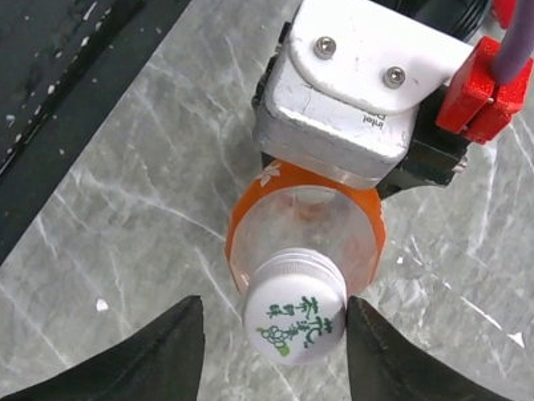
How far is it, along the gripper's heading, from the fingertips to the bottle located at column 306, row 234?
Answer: 3.1 cm
